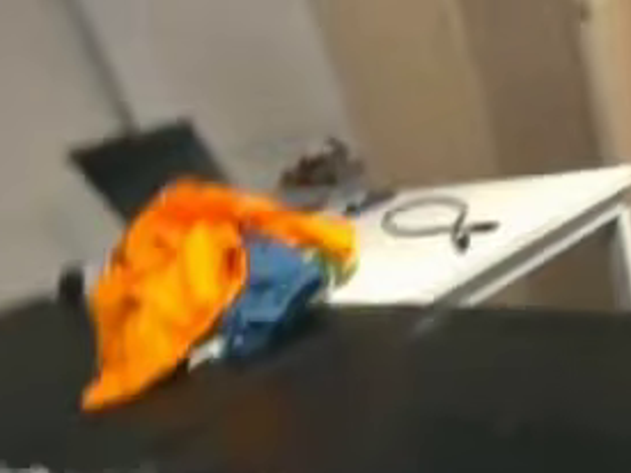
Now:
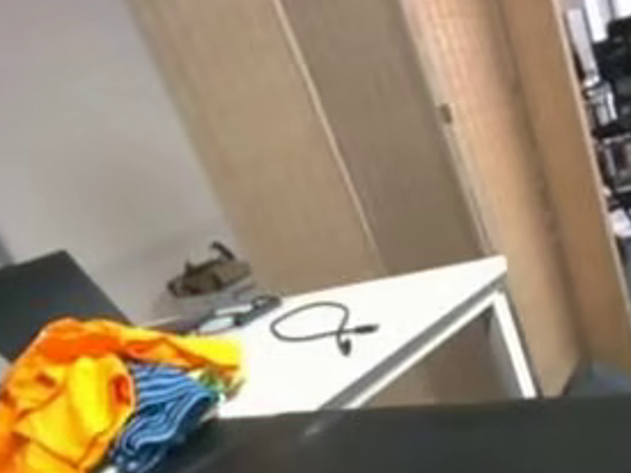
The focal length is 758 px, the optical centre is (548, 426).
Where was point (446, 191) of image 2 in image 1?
[575, 96]
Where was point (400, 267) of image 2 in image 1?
[520, 171]
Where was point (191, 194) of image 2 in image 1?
[312, 84]
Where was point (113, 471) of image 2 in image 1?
[220, 344]
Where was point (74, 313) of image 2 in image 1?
[194, 179]
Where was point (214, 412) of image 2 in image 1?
[323, 296]
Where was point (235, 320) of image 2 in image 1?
[347, 209]
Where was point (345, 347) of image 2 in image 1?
[461, 244]
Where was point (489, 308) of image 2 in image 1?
[614, 220]
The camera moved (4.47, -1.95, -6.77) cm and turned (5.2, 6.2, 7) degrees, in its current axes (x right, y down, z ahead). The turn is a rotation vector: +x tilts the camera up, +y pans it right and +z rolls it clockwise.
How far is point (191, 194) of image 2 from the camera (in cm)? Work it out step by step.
In image 1: (312, 84)
Lens distortion: small
Corrected for the turn = (312, 84) rotated by (-5.2, -6.2, -7) degrees = (192, 187)
Parallax in y = 187 - 194 = -7 px, too small to triangulate
Depth by eye ~ 408.4 cm
